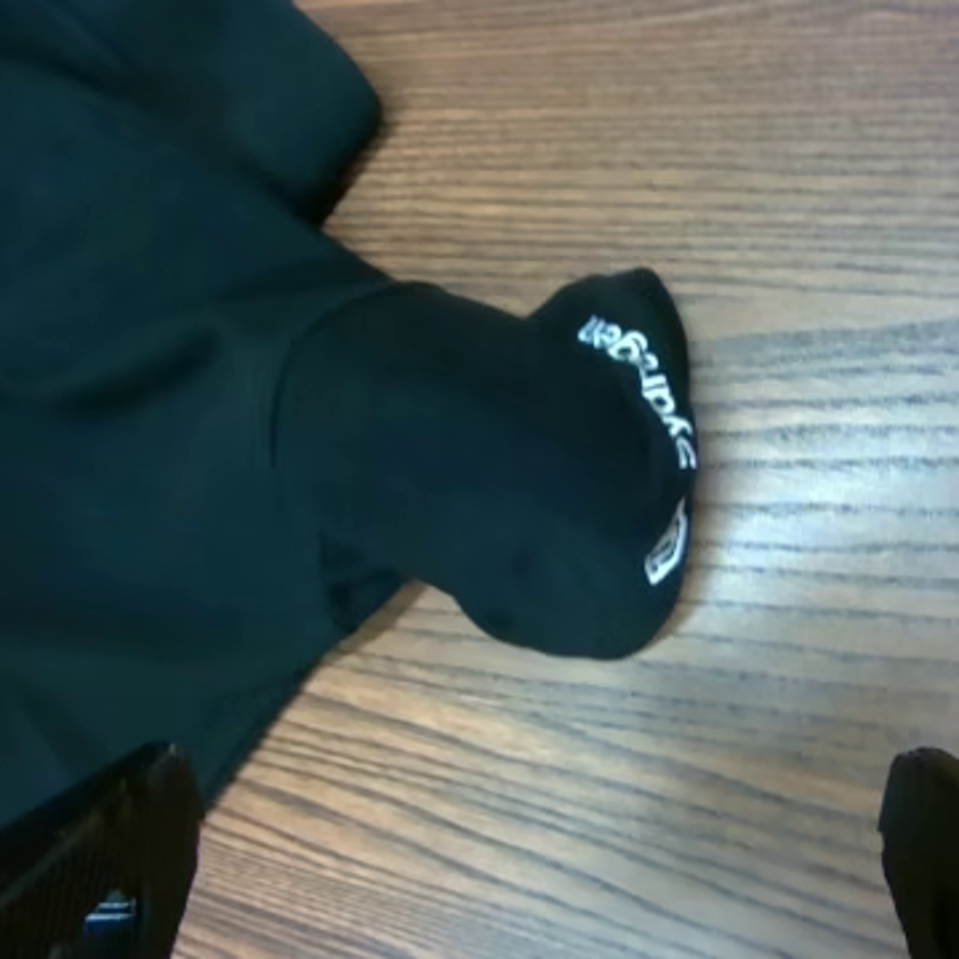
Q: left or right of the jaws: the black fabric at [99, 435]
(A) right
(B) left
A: (B)
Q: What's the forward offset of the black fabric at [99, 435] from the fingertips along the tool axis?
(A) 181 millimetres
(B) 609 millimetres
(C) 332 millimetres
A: (A)
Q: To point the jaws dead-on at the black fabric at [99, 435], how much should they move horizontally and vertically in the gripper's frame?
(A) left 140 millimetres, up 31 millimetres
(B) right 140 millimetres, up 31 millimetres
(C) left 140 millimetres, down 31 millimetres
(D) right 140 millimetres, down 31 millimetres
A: (C)
